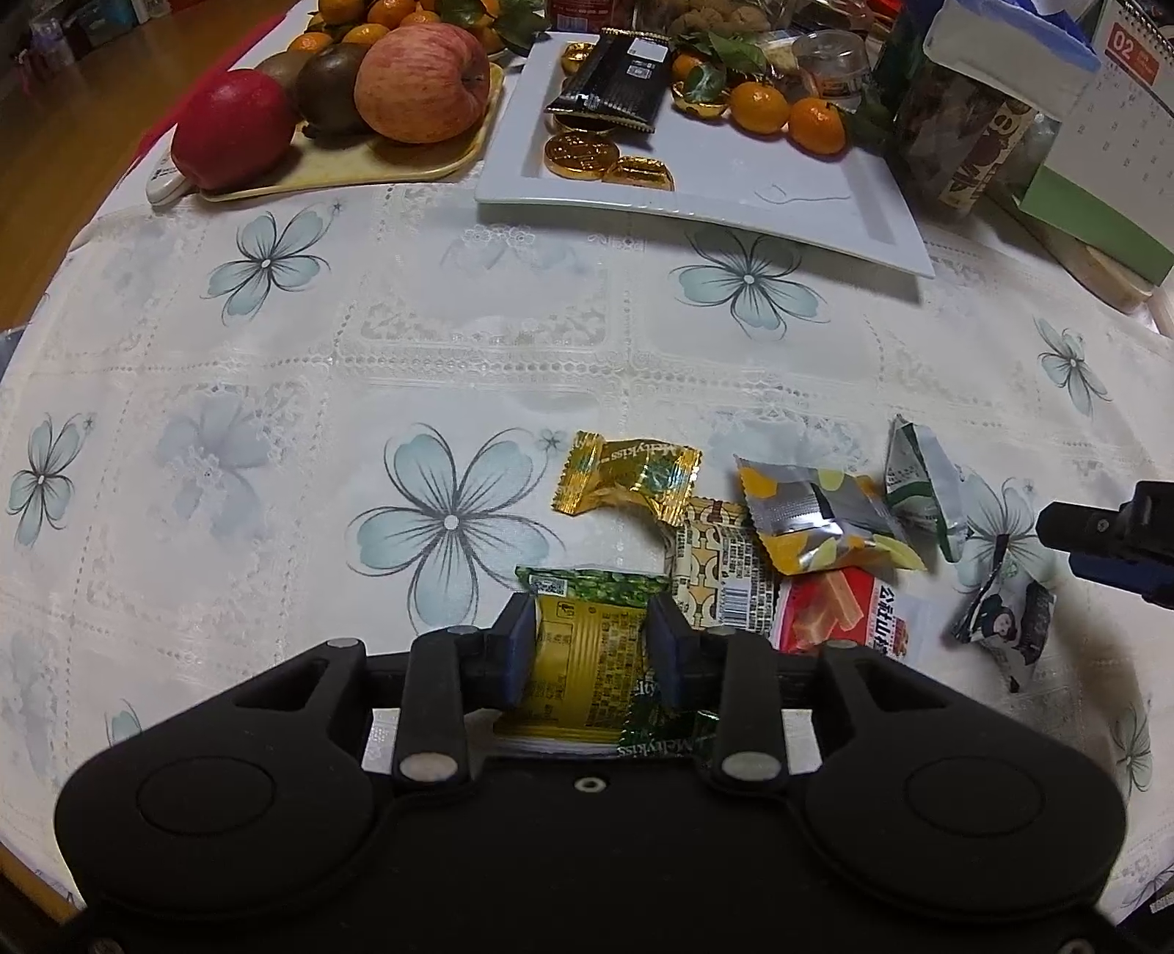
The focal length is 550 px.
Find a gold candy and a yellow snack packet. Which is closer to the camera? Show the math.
Gold candy: at (629, 170), depth: about 25.2 cm
Yellow snack packet: at (654, 475), depth: about 18.8 cm
Depths: 18.8 < 25.2
Answer: yellow snack packet
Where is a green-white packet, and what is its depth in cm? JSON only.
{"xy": [923, 485], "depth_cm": 18.4}
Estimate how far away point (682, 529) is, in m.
0.186
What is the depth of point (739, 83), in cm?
28.8
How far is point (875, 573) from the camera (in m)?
0.198
